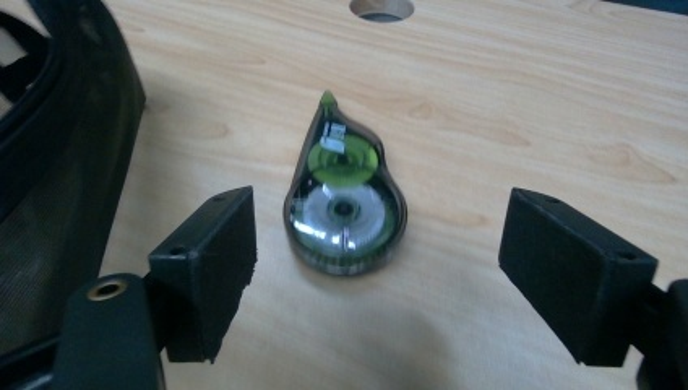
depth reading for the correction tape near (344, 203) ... 14.1 centimeters
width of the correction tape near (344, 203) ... 4.9 centimeters
